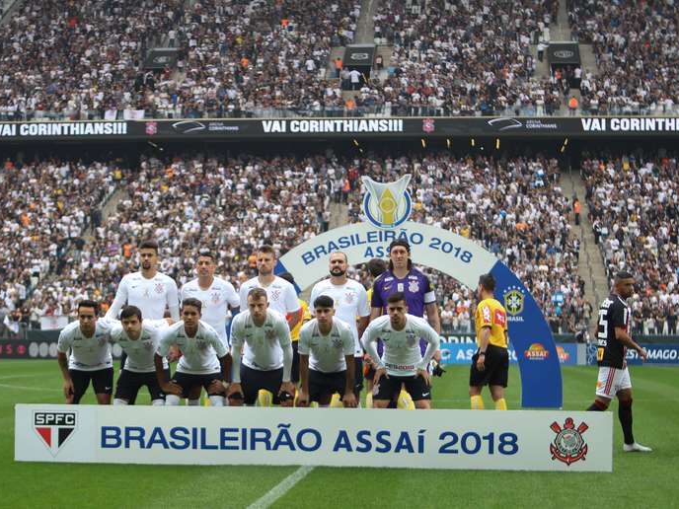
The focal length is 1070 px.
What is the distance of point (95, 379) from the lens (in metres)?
12.4

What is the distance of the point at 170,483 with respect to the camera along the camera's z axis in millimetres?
9627

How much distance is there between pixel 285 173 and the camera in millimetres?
43388

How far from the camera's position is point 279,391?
11.9 metres

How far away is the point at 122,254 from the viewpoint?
3927 centimetres

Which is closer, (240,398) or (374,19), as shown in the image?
(240,398)

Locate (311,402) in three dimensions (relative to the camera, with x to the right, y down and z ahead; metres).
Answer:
(-0.34, 1.80, 12.94)

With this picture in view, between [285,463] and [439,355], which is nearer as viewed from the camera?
[285,463]

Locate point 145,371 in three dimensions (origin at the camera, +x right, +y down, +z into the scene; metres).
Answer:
(-2.23, 1.35, 12.25)

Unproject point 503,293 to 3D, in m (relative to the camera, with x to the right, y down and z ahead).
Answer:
(2.78, 0.66, 18.04)

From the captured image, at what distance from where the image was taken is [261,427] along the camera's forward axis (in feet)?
35.0

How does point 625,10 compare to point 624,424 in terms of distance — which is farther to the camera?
point 625,10

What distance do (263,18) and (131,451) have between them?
3985 cm

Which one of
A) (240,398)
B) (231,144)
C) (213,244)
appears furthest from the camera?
(231,144)

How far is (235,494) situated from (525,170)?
35212mm

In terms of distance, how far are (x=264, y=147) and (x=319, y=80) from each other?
3.66 m

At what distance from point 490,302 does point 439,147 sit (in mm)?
31402

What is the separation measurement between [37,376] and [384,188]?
40.2ft

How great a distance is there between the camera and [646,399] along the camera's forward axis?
65.5 feet

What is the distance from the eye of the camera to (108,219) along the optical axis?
41.8 m

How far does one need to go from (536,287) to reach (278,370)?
24428 mm

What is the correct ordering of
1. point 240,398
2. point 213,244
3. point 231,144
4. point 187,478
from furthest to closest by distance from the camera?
point 231,144, point 213,244, point 240,398, point 187,478

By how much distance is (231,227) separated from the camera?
3981cm
